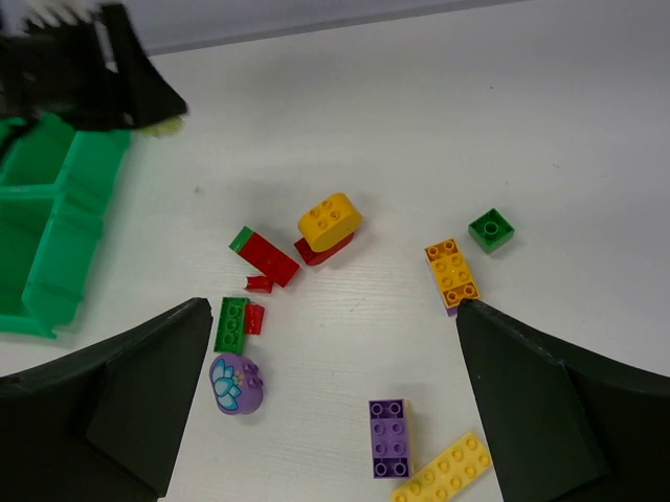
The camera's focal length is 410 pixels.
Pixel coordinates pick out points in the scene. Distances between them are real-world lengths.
measured distance the spot at pixel [531, 329] to the spot at pixel [181, 258] ... 48.1 centimeters
the spot at pixel [181, 258] behind the spot at pixel [531, 329] (depth) ... 41.6 centimeters
distance camera to the spot at pixel [235, 289] ... 48.7 centimeters
the spot at pixel [282, 271] camera depth ... 45.1 centimeters
estimated 3D distance, the spot at pixel [282, 271] to the spot at pixel [383, 341] ... 13.1 centimeters
depth of the spot at pixel [559, 55] ... 47.5 centimeters
the spot at pixel [383, 341] camera distance ... 41.9 centimeters
